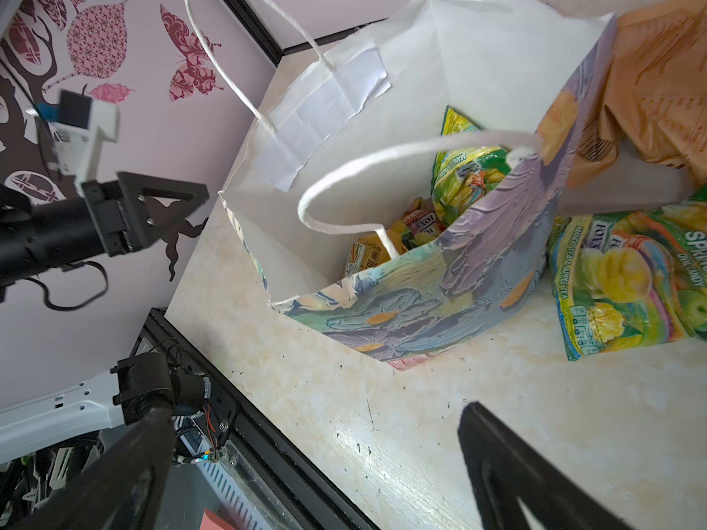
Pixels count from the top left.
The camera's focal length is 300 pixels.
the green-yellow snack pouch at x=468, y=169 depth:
287 mm.
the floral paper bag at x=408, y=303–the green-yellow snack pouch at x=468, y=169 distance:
168 mm.
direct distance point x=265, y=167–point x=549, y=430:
343 mm.
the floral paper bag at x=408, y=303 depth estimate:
177 mm.
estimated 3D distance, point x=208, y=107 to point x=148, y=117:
148 mm.
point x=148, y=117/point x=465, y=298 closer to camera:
Point x=465, y=298.
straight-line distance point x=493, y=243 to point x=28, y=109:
748 mm.
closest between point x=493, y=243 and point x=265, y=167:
Point x=493, y=243.
